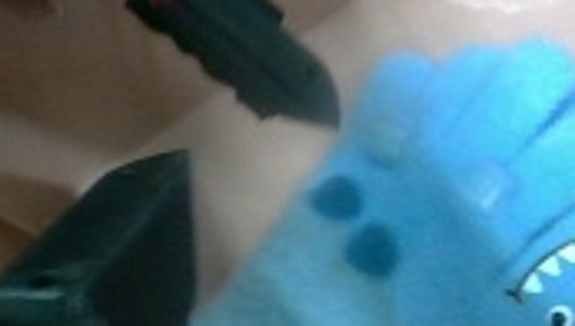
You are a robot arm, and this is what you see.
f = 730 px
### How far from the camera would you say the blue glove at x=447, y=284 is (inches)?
The depth is 6.3 inches.

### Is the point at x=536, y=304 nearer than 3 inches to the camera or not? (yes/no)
no

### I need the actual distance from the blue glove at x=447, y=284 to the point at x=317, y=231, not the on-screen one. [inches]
About 1.4 inches, straight-line.

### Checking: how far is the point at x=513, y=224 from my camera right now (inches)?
The depth is 6.4 inches.

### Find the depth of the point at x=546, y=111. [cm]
About 17.5 centimetres.

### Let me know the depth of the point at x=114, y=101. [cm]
Depth: 22.6 centimetres.

